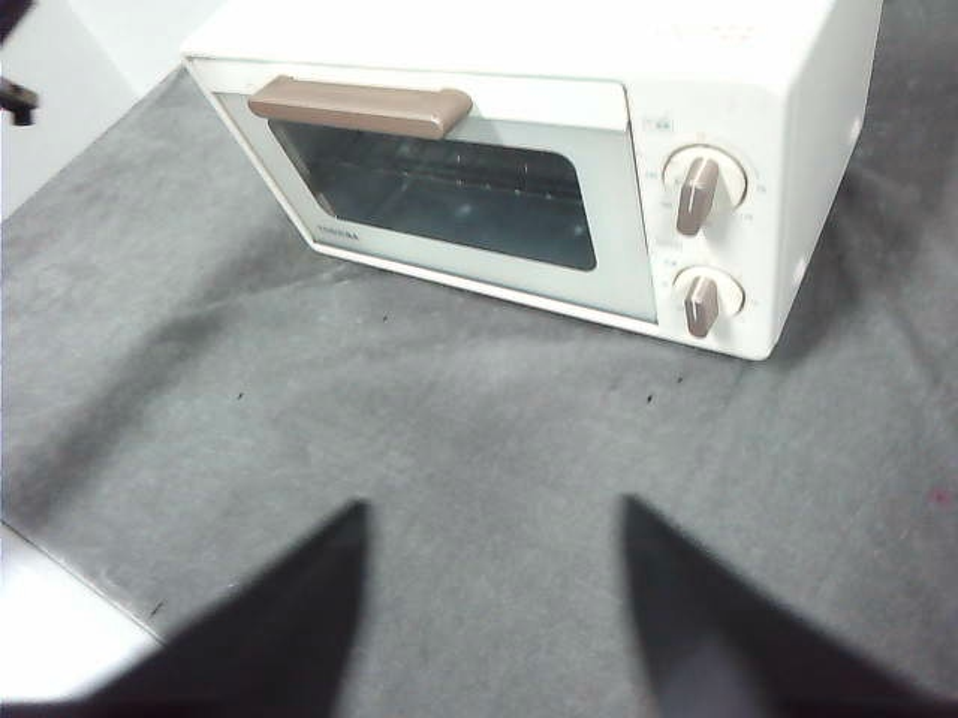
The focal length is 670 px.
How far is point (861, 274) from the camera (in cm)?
42.5
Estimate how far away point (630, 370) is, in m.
0.430
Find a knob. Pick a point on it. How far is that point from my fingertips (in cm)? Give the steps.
Where the fingertips would meet: pixel (496, 518), depth ≈ 12.3 cm
Knob: pixel (707, 178), depth ≈ 28.3 cm
Forward = object depth - fingertip depth = 28.3 - 12.3 = 16.0 cm
Right of the fingertips ≈ 8.9 cm
Down from the fingertips ≈ -10.4 cm
Straight-line distance = √(forward² + right² + down²) = √(16.0² + 8.9² + (-10.4)²) = 21.1 cm
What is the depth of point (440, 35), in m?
0.326
